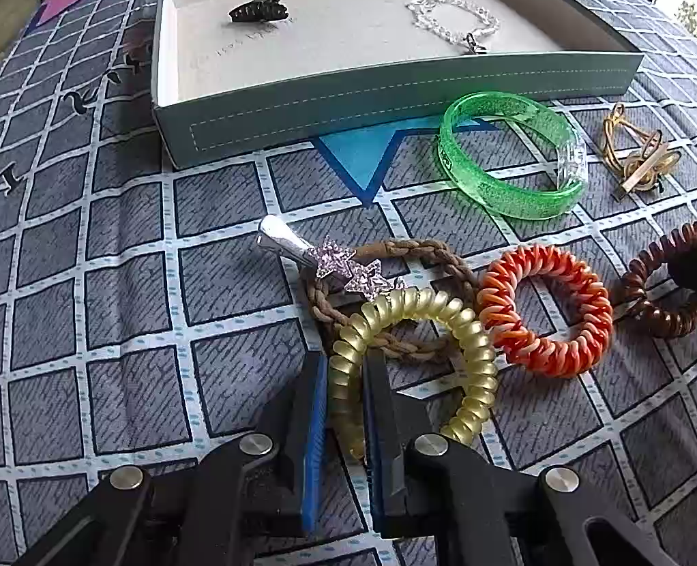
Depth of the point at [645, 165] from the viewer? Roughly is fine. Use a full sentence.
The estimated depth of the point at [645, 165] from the camera is 170 mm.
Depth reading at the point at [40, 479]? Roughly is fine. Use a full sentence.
The camera is separated from the point at [40, 479] by 108 mm.
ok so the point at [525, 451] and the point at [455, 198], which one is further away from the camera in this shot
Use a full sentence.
Depth comparison of the point at [525, 451] and the point at [455, 198]: the farther is the point at [455, 198].
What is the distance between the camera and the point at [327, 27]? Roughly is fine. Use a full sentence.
The point at [327, 27] lies at roughly 236 mm from the camera.
